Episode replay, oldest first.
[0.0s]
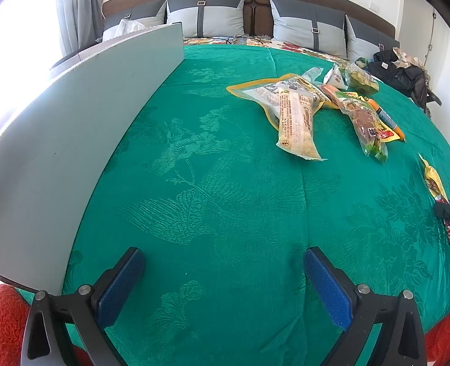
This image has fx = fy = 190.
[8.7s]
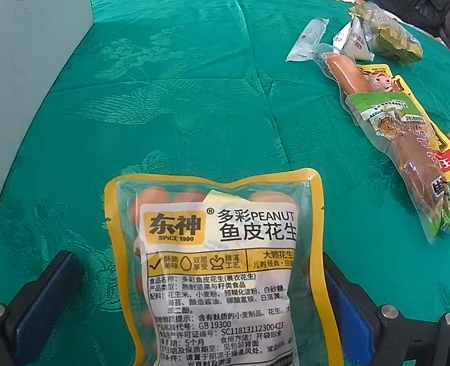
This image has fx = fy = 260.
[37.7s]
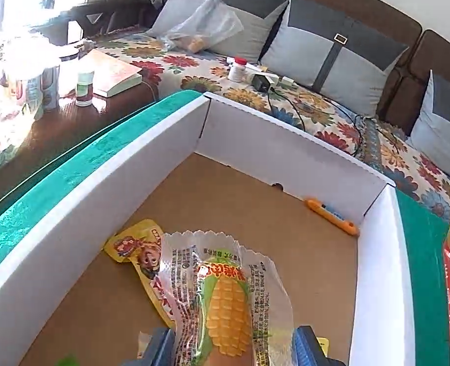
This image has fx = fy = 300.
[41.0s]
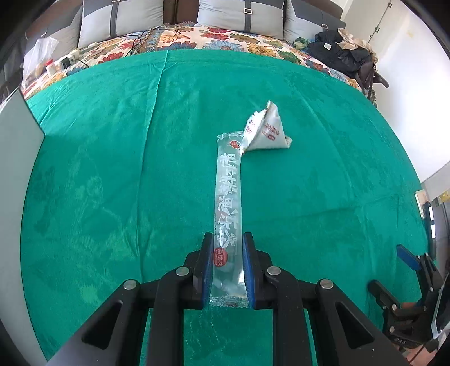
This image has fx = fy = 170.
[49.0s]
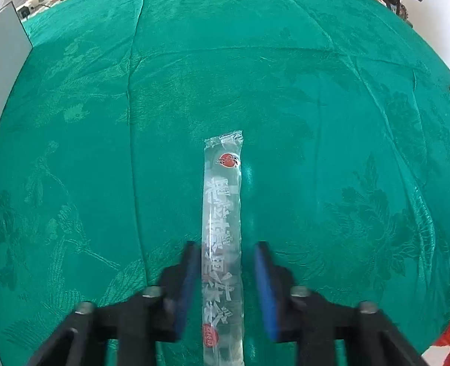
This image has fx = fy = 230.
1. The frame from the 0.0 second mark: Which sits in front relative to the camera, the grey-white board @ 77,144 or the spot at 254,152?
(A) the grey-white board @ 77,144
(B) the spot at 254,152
A
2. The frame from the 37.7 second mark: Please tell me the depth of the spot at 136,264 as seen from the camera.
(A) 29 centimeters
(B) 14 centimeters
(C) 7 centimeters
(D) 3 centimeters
A
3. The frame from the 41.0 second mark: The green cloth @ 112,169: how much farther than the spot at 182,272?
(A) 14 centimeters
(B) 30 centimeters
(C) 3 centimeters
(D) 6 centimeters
D
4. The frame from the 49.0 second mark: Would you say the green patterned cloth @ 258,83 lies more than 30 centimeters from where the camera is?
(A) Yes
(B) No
B
